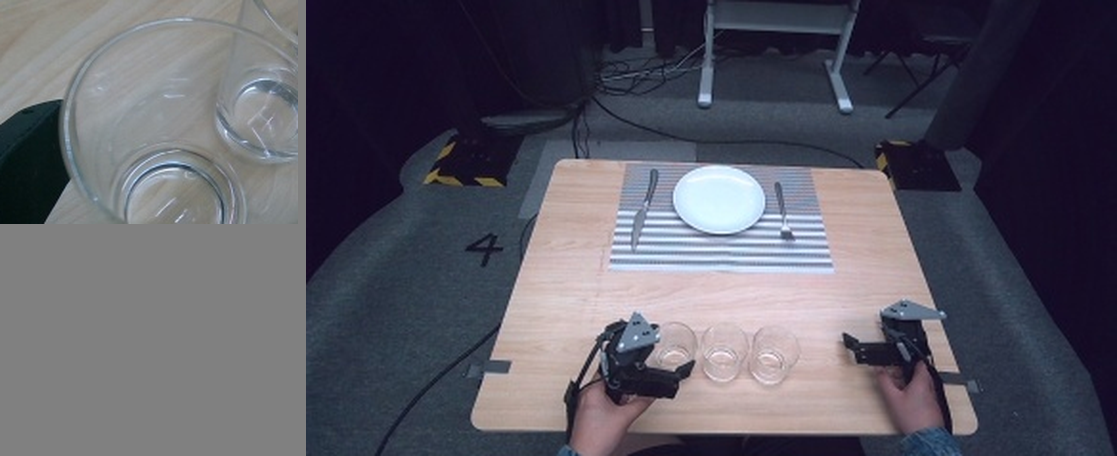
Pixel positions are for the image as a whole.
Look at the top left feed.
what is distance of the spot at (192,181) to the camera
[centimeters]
16.7 cm
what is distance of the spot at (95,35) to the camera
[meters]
0.221 m
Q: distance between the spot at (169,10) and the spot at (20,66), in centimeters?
11.0 cm
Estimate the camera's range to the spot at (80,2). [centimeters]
23.9 cm
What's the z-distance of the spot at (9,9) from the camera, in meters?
0.230 m
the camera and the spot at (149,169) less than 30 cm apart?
yes
